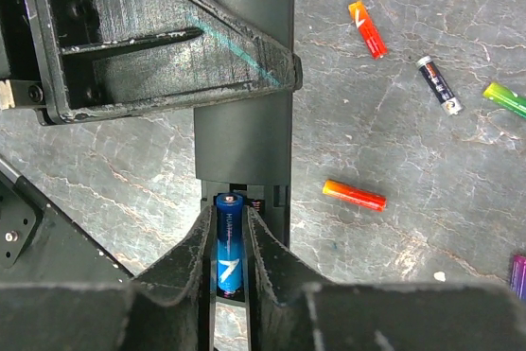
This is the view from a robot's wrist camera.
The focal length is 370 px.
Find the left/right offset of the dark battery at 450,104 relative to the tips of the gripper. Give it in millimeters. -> 144 mm to the right
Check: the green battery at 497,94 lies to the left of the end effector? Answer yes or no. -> no
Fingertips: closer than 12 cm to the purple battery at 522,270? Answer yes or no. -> no
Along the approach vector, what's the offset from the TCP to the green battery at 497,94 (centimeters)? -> 10.0 cm
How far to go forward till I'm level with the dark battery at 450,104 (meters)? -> 0.102 m
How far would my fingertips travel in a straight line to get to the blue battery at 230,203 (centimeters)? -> 1.0 cm
